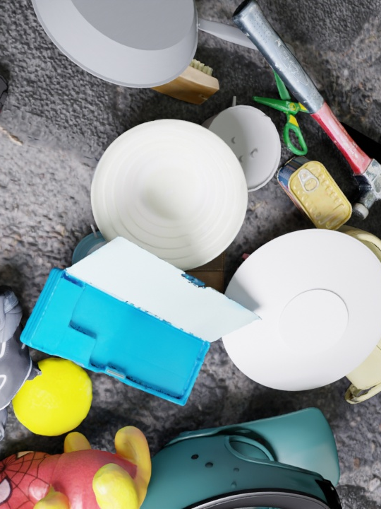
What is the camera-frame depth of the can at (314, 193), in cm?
85.6
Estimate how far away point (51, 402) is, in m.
0.749
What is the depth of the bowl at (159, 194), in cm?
75.4
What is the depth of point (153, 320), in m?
0.721
